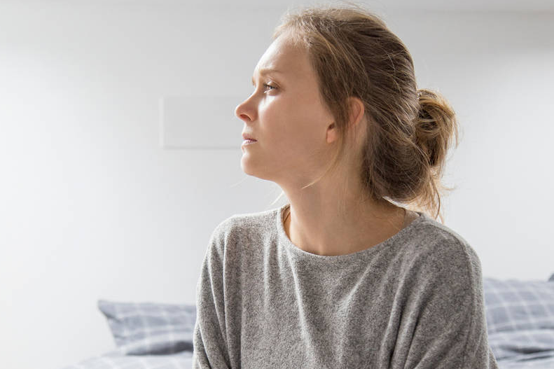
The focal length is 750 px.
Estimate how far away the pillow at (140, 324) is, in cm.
265.4
